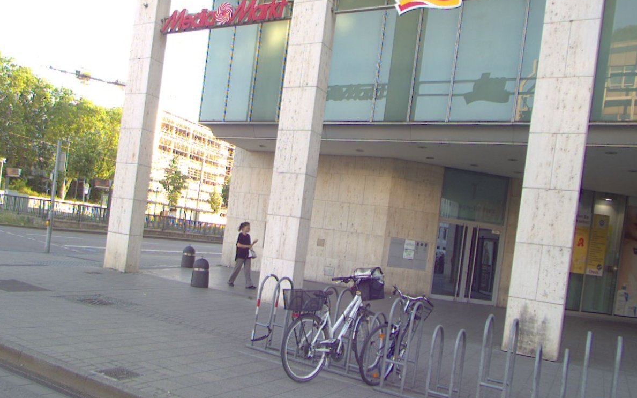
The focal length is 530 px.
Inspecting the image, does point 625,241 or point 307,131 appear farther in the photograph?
point 625,241

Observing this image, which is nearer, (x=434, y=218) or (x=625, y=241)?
(x=434, y=218)

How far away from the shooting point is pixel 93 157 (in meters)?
37.5

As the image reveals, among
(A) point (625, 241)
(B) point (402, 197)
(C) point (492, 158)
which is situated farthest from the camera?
(A) point (625, 241)

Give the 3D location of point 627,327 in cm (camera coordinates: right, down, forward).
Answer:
(945, 384, 1688)

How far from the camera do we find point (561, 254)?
29.8 feet

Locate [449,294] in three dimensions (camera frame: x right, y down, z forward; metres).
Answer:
(4.94, 3.54, 20.41)

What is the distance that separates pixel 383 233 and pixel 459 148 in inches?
153

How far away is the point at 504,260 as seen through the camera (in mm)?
17918

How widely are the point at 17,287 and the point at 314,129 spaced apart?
6623 mm

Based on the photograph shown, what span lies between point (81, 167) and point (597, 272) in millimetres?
32673

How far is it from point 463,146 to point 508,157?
59.7 inches

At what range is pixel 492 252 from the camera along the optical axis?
70.3 ft

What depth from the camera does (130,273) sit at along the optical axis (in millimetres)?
13577

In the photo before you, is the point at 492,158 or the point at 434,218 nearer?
the point at 492,158

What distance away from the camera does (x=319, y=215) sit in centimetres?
1793

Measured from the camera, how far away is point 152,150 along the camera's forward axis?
14.2 m

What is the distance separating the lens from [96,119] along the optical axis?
76.3 metres

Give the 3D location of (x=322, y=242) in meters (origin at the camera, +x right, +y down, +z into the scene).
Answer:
(0.11, 1.42, 17.81)

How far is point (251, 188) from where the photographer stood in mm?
19094

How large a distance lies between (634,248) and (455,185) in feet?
20.7

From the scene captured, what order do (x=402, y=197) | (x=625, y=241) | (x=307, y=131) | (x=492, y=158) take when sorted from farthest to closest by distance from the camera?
1. (x=625, y=241)
2. (x=402, y=197)
3. (x=492, y=158)
4. (x=307, y=131)

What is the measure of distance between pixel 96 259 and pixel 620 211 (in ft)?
62.7
